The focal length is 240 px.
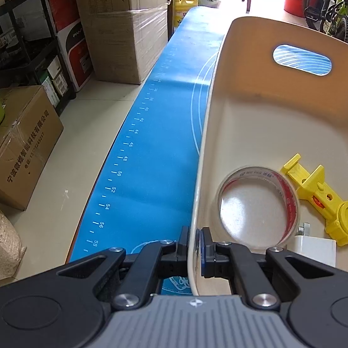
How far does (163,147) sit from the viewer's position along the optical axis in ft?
0.88

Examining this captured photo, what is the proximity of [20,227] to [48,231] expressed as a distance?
0.13 m

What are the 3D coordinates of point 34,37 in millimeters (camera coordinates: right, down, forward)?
(-604, -564, 736)

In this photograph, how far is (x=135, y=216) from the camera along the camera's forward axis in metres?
0.23

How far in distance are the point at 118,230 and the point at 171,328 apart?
180mm

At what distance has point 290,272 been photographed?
6.7cm

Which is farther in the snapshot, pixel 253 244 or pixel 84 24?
pixel 84 24

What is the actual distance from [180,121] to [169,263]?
0.728 feet

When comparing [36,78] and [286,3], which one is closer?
[36,78]

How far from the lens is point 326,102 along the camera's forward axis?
267 millimetres

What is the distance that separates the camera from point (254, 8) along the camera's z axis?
5.195ft

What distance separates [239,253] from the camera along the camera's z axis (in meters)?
0.09

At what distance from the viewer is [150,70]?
3.426ft

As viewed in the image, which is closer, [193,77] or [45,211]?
[193,77]

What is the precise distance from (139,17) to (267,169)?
2.820ft

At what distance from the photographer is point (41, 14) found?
63.5 centimetres

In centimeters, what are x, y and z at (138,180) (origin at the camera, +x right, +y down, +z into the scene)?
(-3.8, 0.7, 24.7)
